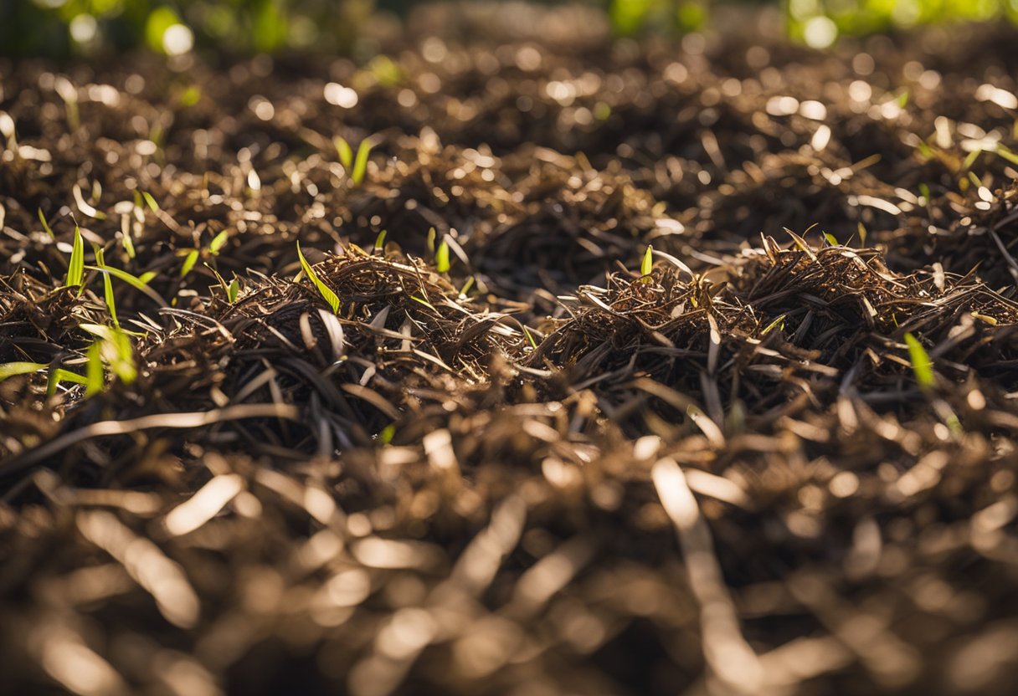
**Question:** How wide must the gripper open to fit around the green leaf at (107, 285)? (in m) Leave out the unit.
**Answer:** 0.004

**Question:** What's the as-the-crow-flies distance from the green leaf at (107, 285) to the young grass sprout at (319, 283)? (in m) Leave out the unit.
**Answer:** 0.086

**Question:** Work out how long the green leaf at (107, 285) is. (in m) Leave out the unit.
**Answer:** 0.031

